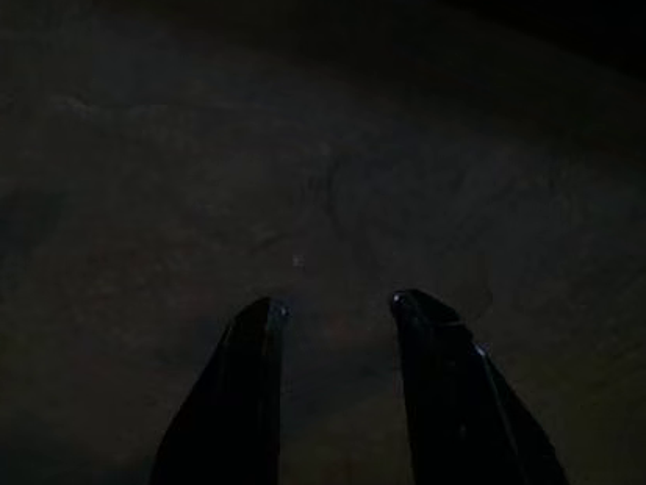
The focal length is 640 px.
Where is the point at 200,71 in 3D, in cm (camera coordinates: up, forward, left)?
(6.4, 22.7, 4.5)

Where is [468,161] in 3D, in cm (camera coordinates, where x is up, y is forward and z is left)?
(3.5, 27.0, -6.3)

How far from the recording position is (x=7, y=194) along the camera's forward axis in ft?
0.882

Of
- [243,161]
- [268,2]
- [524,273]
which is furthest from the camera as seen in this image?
[524,273]

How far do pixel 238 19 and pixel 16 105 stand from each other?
0.095 metres

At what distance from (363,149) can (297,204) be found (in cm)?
4.3

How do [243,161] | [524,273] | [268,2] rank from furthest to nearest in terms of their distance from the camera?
[524,273]
[243,161]
[268,2]

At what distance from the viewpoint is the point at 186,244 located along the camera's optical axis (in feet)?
0.990

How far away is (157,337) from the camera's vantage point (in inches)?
14.30

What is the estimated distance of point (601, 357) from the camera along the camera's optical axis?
16.74 inches

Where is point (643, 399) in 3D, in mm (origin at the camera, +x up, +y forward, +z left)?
(-120, 482, -244)

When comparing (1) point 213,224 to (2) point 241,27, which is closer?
(2) point 241,27

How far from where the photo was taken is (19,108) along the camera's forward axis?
23.5 centimetres

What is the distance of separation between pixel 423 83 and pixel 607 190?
0.376 feet

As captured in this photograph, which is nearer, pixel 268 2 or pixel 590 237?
pixel 268 2

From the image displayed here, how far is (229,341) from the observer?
9.3 centimetres

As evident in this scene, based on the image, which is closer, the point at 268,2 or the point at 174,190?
the point at 268,2

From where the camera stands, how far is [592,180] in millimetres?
285

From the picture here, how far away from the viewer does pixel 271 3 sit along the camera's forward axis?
0.207m

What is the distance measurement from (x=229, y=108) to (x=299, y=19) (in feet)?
0.156

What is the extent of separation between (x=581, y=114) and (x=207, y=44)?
15.0cm

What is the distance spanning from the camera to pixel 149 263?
12.25 inches

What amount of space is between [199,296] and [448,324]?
0.843ft
